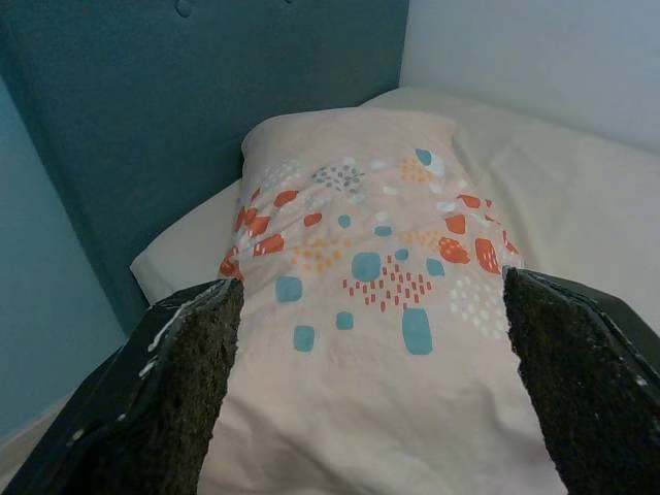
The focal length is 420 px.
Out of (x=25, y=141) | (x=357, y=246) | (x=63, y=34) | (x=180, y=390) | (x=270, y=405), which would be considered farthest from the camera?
(x=25, y=141)

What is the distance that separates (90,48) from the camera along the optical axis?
0.505m

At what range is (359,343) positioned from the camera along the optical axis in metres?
0.330

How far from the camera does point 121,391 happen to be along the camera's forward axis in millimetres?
61

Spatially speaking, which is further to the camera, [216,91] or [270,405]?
[216,91]

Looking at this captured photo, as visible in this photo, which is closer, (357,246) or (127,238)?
(357,246)

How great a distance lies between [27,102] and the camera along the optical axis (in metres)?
0.510

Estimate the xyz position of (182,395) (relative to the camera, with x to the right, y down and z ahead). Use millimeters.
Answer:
(-26, 25, 72)

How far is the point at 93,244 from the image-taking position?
65.1cm

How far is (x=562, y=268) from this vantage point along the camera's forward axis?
59.1cm

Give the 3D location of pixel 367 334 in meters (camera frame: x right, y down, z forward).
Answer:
(0.028, 0.069, 0.333)

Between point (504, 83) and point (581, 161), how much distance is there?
285mm

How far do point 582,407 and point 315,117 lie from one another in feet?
2.011

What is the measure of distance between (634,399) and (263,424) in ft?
0.956

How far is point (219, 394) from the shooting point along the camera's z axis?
0.092m

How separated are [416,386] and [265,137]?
438mm

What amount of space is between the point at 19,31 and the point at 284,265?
38.7 cm

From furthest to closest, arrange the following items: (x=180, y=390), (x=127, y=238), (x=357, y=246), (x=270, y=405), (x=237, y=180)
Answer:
(x=237, y=180) → (x=127, y=238) → (x=357, y=246) → (x=270, y=405) → (x=180, y=390)

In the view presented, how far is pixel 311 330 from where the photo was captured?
0.341 metres

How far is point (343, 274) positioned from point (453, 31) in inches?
34.39

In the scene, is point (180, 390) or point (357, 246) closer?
point (180, 390)

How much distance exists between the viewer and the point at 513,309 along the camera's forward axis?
10.3 centimetres

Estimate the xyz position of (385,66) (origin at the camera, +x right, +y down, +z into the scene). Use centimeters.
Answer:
(13.3, -45.2, 104.5)
